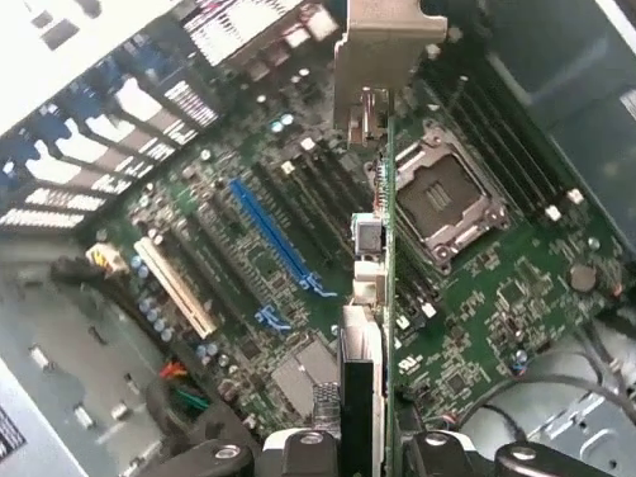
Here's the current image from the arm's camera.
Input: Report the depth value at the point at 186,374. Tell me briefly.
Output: Close to 35.5 cm.
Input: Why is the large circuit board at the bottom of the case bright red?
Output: The large circuit board is green, not red.
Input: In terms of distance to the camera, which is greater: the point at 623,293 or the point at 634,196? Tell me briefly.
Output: I think the point at 623,293.
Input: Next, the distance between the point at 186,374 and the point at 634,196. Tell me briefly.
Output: roughly 32.6 cm
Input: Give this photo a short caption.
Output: Gripper holding a card inside a computer case
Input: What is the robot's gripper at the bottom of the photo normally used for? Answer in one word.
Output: Grasping
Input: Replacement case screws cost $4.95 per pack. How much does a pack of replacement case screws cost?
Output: A pack of replacement case screws costs $4.95.
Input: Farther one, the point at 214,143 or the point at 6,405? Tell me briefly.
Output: Farther: the point at 214,143
